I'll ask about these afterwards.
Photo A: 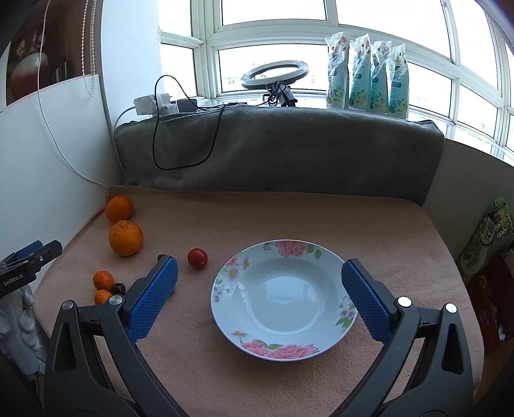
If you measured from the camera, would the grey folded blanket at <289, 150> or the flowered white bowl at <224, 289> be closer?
The flowered white bowl.
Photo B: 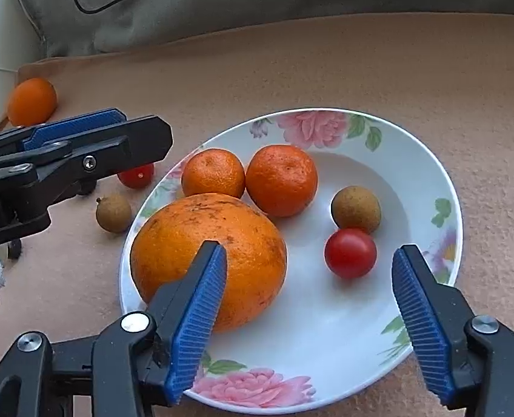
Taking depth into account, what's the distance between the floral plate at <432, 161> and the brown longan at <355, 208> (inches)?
Around 1.8 inches.
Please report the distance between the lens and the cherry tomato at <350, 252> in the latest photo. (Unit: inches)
Around 6.6 inches.
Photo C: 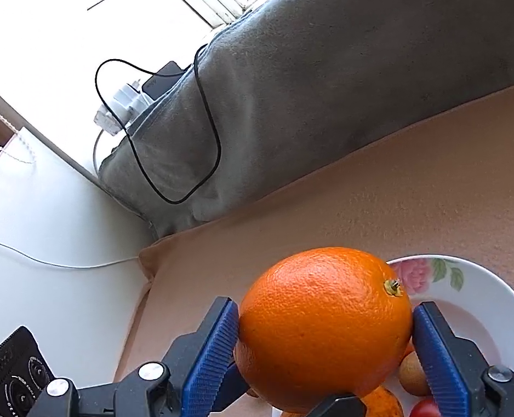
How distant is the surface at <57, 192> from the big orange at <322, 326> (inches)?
Around 23.4 inches.
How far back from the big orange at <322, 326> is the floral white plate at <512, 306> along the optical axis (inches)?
Around 1.2 inches.
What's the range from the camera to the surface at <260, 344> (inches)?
Around 4.3 inches.
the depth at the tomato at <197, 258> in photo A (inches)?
Around 11.2 inches.
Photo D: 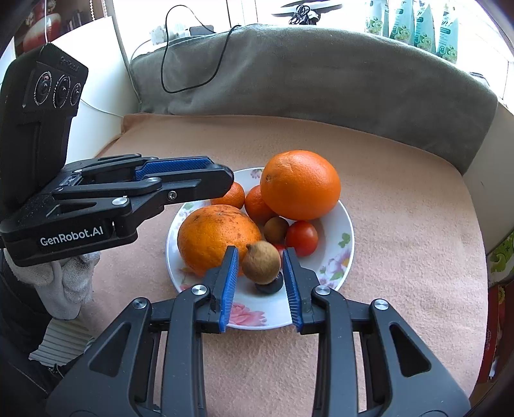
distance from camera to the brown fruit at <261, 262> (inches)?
Around 4.8 inches.
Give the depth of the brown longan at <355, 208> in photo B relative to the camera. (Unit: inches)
Around 7.2 inches.
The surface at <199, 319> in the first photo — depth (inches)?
Around 8.5 inches.
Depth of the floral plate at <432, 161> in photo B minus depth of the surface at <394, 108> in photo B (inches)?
Around -2.9 inches.
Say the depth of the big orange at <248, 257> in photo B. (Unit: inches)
Around 5.9 inches.
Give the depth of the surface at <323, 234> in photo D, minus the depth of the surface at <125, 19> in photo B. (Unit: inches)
-8.6 inches.
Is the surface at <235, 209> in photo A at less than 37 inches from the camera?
Yes.
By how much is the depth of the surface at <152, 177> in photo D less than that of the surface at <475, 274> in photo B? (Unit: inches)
2.5 inches.
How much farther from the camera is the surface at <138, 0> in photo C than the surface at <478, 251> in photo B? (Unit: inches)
26.6 inches.
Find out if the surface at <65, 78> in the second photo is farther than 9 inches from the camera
Yes.
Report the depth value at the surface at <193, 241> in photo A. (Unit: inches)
Around 13.4 inches.
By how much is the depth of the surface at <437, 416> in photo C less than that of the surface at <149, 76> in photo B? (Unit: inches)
10.3 inches.
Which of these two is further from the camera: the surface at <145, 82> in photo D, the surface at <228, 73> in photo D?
The surface at <145, 82> in photo D.
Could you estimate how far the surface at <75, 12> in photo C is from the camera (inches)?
Around 24.3 inches.
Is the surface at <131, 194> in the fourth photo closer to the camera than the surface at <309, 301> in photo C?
Yes.
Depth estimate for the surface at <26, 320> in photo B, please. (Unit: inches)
Around 9.4 inches.
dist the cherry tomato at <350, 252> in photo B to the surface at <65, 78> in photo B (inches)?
Around 20.0 inches.
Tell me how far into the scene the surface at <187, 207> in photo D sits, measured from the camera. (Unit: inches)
Around 8.4 inches.
